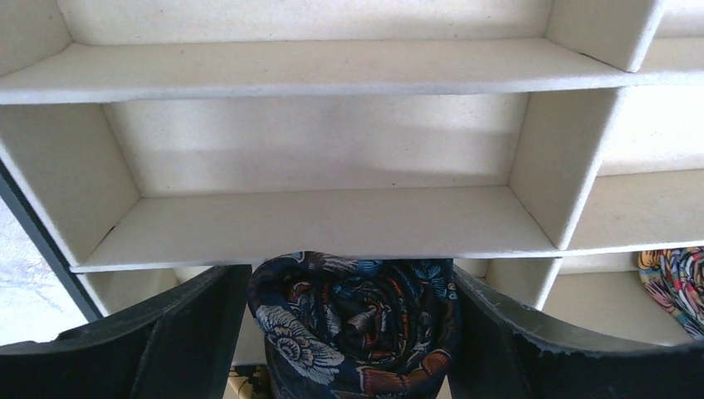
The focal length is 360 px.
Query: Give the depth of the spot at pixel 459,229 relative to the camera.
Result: 13.3 cm
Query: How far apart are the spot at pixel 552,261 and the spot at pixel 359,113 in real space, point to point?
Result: 8.8 cm
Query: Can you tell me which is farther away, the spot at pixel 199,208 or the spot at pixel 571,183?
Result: the spot at pixel 199,208
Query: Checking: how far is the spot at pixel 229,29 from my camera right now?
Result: 11.8 cm
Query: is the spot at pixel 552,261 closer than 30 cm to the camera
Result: yes
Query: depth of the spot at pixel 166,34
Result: 11.8 cm
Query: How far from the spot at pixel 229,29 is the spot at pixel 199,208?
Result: 6.9 cm
